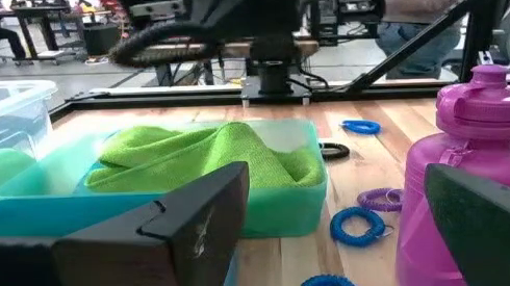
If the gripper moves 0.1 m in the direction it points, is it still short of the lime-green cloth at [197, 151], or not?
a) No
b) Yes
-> b) Yes
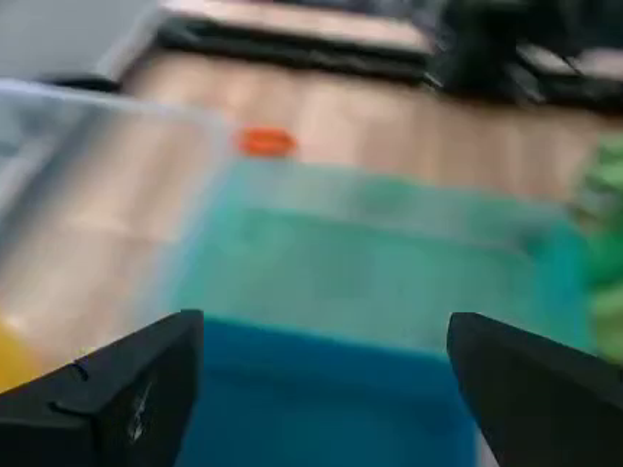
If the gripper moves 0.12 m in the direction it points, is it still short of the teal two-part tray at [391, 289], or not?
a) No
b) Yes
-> b) Yes
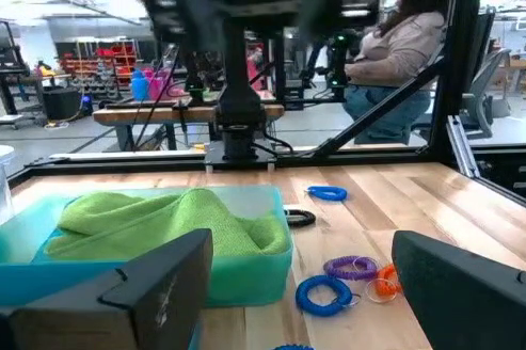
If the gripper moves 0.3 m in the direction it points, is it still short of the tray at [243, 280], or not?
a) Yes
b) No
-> b) No
